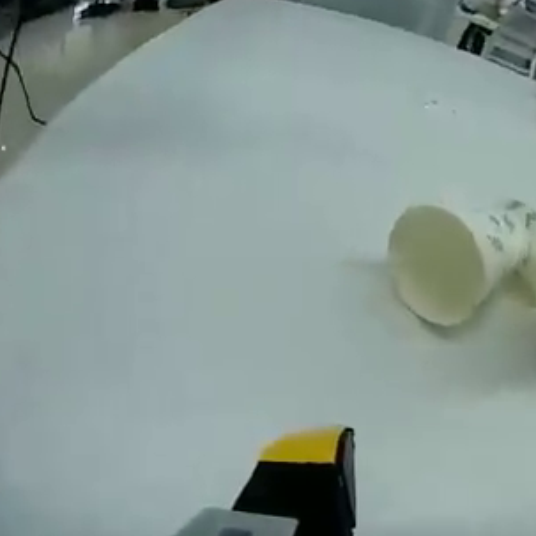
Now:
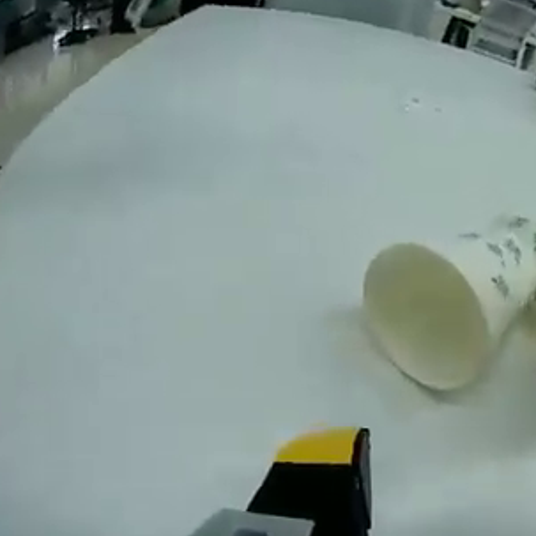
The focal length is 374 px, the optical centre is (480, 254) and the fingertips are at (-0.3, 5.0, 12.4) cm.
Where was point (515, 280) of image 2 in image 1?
[508, 243]
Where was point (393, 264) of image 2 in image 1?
[417, 220]
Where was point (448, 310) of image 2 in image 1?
[457, 258]
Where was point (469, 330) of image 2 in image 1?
[470, 277]
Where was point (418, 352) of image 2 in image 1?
[427, 295]
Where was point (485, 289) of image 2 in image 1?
[484, 243]
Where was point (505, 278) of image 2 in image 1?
[500, 239]
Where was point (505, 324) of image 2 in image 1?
[498, 273]
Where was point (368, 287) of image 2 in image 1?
[393, 240]
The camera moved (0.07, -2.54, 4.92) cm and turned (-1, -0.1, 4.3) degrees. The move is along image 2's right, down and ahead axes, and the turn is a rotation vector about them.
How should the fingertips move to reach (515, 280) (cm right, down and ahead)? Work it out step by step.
In image 1: (508, 243)
Lens distortion: small
With the camera's turn undone = (508, 243) rotated by (1, 0.1, -4.3) degrees = (508, 234)
Disparity in y = 234 - 280 = -46 px
Pixels from centre = 234 - 254 = -20 px
Depth = (focal length · move down - pixels from centre · move ahead) / disparity = (374 · (-2.54) - (-20) · 4.92) / (-46) = (-949.96 - (-98.4)) / (-46) = -851.56 / (-46) = 18.5 cm
Right of the camera = (x - centre x) · depth / focal length = (515 - 480) · 18.5 / 374 = 1.7 cm
Down from the camera = (y - centre y) · depth / focal length = (280 - 254) · 18.5 / 374 = 1.3 cm
From the fingertips = (right, down, depth) - fingertips = (1.7, 1.3, 18.5) - (-0.3, 5.0, 12.4) = (2.0, -3.7, 6.1) cm
If I closed now, would that point be between the fingertips? no
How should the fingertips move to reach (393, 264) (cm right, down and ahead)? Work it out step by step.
In image 1: (417, 220)
Lens distortion: small
With the camera's turn undone = (417, 220) rotated by (1, 0.1, -4.3) degrees = (415, 218)
Disparity in y = 218 - 264 = -46 px
Pixels from centre = 218 - 254 = -36 px
Depth = (focal length · move down - pixels from centre · move ahead) / disparity = (374 · (-2.54) - (-36) · 4.92) / (-46) = (-949.96 - (-177.12)) / (-46) = -772.84 / (-46) = 16.8 cm
Right of the camera = (x - centre x) · depth / focal length = (393 - 480) · 16.8 / 374 = -3.9 cm
Down from the camera = (y - centre y) · depth / focal length = (264 - 254) · 16.8 / 374 = 0.4 cm
From the fingertips = (right, down, depth) - fingertips = (-3.9, 0.4, 16.8) - (-0.3, 5.0, 12.4) = (-3.6, -4.6, 4.4) cm
If I closed now, would that point be between the fingertips? no
